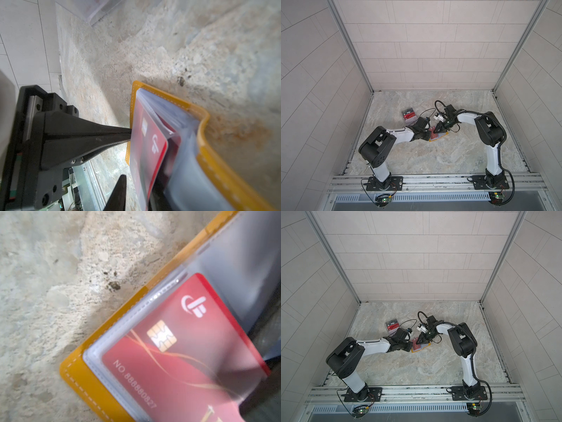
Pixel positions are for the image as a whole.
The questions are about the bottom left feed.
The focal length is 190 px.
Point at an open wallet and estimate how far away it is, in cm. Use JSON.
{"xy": [98, 401], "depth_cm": 9.0}
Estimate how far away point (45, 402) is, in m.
0.090
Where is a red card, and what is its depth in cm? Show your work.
Pixel: (181, 368)
Opposite edges: (153, 421), (248, 338)
Span in pixels = √((248 − 153)² + (421 − 338)²) = 126 px
Actual span ≈ 5.3 cm
Depth = focal length × actual span / span in pixels = 190 × 5.3 / 126 = 8.0 cm
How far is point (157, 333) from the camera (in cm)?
7.9
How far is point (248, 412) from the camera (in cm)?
6.8
